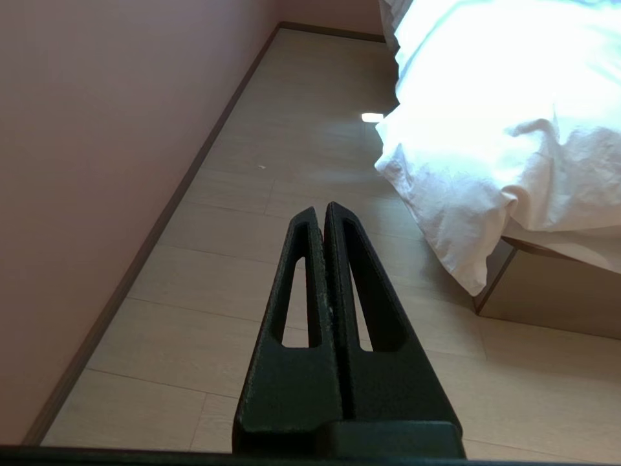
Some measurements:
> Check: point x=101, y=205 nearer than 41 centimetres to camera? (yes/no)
no
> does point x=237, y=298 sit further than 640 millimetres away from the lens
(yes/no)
yes
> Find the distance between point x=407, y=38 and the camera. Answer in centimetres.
143.4 centimetres
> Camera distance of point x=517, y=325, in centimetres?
110.4 centimetres
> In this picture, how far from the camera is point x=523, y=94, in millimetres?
732 millimetres
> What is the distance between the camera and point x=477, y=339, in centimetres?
105.4 centimetres
